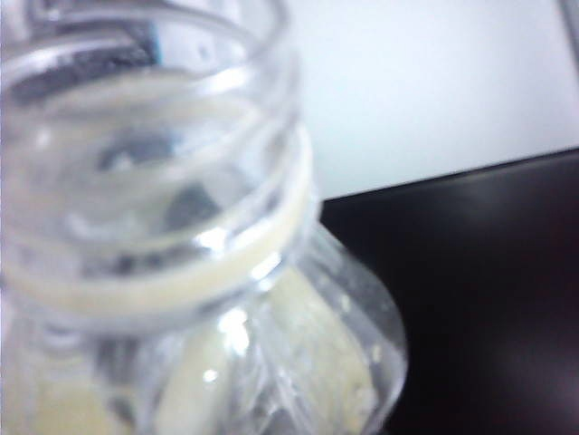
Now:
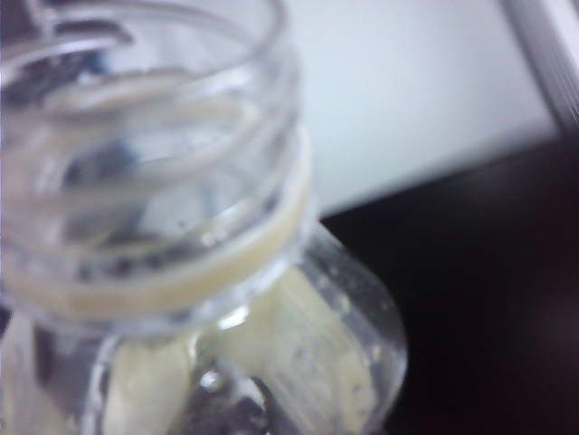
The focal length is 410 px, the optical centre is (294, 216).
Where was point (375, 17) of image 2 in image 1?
[456, 17]
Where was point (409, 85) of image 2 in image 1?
[475, 89]
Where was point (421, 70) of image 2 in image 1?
[490, 77]
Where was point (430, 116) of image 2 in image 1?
[489, 123]
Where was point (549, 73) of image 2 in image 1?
out of view
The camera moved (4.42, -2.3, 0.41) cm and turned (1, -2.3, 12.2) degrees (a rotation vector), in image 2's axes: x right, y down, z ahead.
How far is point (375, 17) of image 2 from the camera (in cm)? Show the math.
In image 1: (456, 17)
Lens distortion: small
Corrected for the turn = (456, 17) rotated by (-1, 2.3, -12.2) degrees = (428, -9)
Disparity in x = 428 - 375 = 53 px
Pixels from centre = 428 - 294 = 134 px
Depth = (focal length · move right - pixels from centre · move ahead) / disparity = (410 · 4.42 - 134 · 0.41) / 53 = (1812.2 - 54.94) / 53 = 1757.26 / 53 = 33.2 cm
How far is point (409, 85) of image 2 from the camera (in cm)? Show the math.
In image 1: (475, 89)
Lens distortion: small
Corrected for the turn = (475, 89) rotated by (-1, 2.3, -12.2) degrees = (463, 57)
Disparity in x = 463 - 409 = 54 px
Pixels from centre = 463 - 294 = 169 px
Depth = (focal length · move right - pixels from centre · move ahead) / disparity = (410 · 4.42 - 169 · 0.41) / 54 = (1812.2 - 69.29) / 54 = 1742.91 / 54 = 32.3 cm
